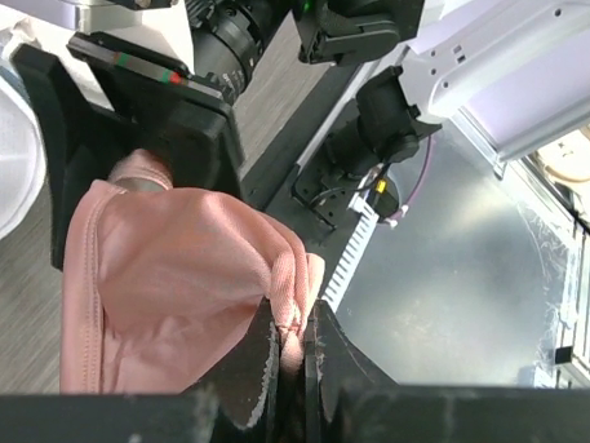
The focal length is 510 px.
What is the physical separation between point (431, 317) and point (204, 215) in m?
0.531

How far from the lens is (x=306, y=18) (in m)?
0.301

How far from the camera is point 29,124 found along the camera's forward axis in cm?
39.7

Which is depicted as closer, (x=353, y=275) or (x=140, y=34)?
(x=140, y=34)

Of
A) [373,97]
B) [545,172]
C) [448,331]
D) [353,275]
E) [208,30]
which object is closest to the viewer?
[208,30]

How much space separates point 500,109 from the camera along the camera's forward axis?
0.839 meters

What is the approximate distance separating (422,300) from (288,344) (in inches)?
22.50

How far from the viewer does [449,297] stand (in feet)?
2.204

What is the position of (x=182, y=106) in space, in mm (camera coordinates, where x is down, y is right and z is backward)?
(-50, -49, -222)

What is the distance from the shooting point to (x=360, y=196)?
64.1 cm

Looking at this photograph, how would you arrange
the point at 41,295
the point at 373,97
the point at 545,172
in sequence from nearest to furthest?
the point at 41,295 < the point at 373,97 < the point at 545,172

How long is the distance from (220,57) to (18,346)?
0.876ft

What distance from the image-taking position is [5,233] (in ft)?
1.250

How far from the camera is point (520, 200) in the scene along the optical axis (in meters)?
0.869

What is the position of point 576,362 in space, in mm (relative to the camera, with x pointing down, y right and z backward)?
(216, 432, -754)

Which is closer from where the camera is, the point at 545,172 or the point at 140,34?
the point at 140,34

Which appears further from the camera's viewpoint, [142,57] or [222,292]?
[142,57]

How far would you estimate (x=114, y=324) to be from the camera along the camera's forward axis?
6.80 inches

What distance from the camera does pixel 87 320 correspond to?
172mm

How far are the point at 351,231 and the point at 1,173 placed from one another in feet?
1.204

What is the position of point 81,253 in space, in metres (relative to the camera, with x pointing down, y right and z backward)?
(0.011, -0.072, -0.173)

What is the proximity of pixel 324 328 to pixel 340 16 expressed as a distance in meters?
0.229

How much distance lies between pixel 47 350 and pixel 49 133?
20.5cm
